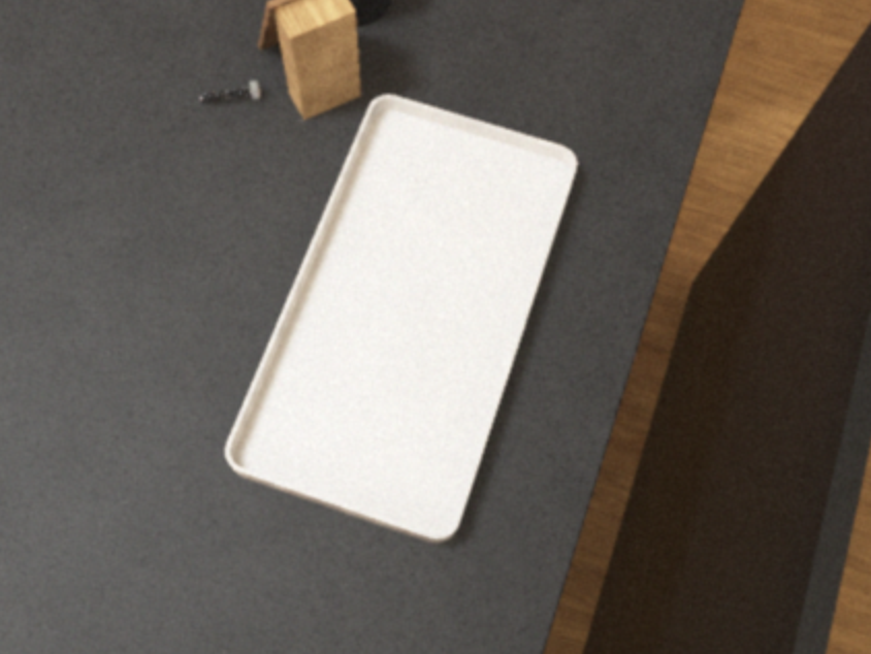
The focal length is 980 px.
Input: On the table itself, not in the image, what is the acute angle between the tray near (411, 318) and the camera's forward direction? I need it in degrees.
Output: ~14°
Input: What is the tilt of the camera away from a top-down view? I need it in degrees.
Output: ~22°
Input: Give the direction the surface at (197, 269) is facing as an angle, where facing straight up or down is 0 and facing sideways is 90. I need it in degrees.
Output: ~0°
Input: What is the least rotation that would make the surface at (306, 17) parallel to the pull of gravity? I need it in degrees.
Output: ~89°
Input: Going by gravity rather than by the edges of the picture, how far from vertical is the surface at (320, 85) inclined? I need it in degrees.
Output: ~0°
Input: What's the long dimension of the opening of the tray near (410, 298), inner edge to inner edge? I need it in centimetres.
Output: ~37.4 centimeters
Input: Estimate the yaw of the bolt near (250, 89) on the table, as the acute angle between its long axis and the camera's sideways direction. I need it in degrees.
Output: ~12°
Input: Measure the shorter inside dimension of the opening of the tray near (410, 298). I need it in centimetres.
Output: ~19.5 centimeters
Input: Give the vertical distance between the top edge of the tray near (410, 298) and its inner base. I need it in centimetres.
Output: ~2.0 centimeters
